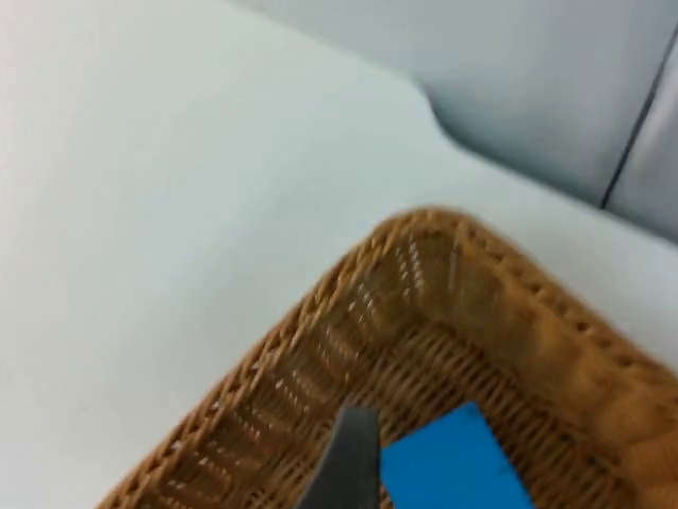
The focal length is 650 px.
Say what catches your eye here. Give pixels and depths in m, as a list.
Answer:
- blue cube (456, 468): 0.267 m

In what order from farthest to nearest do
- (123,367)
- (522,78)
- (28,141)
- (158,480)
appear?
(28,141)
(123,367)
(522,78)
(158,480)

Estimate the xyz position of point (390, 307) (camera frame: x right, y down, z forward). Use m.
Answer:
(0.026, 0.027, 0.327)

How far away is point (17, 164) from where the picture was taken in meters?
0.45

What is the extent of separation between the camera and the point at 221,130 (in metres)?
0.42

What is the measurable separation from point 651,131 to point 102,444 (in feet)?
1.10

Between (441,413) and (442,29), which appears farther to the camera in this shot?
(442,29)

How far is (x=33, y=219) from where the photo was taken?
0.43 m

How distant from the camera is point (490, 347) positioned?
328 millimetres

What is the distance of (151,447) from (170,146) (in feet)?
0.63

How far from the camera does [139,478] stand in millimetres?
288

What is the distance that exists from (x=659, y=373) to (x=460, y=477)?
9.1cm

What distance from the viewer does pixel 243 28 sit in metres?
0.45

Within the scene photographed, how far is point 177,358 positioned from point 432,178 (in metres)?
0.18

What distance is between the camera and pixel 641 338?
33.2cm

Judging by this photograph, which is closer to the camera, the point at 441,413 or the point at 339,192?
the point at 441,413

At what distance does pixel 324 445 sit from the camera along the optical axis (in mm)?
330

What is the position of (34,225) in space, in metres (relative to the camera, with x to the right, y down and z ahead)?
(-0.198, -0.019, 0.427)
